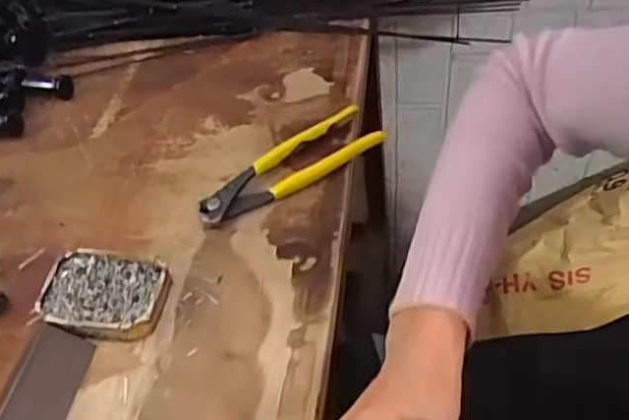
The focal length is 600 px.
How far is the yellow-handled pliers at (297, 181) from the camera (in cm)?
50.7
